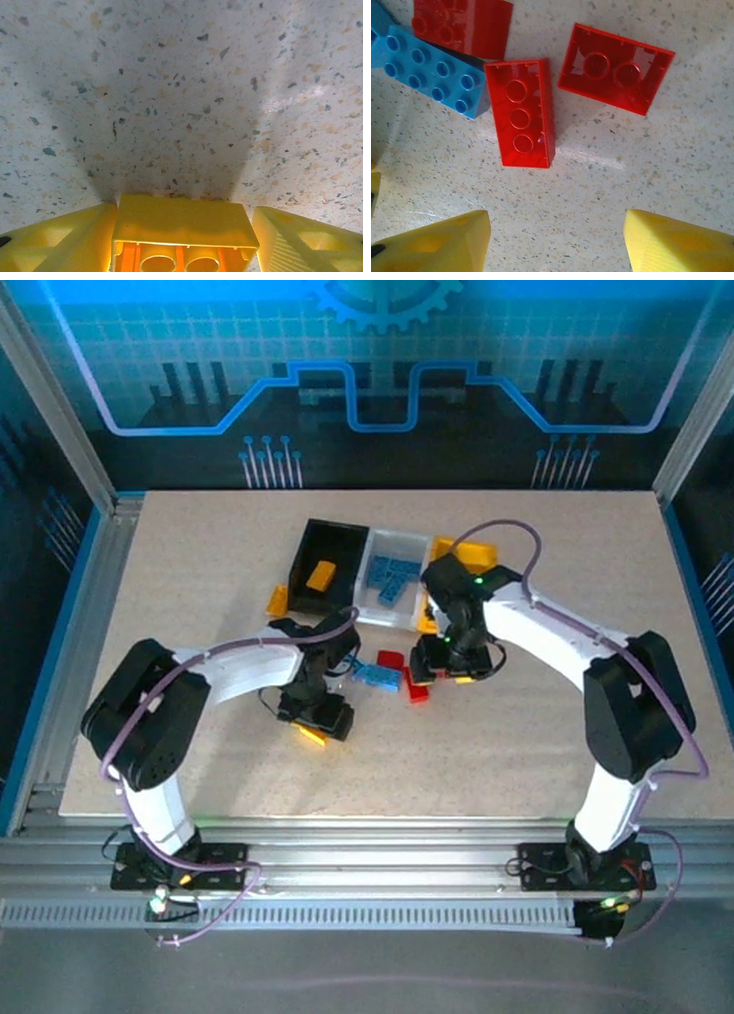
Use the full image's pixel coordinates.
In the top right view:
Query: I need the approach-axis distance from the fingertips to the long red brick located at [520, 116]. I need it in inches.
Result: 2 inches.
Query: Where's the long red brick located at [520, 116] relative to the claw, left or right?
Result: Left.
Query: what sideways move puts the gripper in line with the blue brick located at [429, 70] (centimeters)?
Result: Left 7 centimeters.
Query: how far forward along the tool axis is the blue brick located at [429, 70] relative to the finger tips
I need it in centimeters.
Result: 7 centimeters.
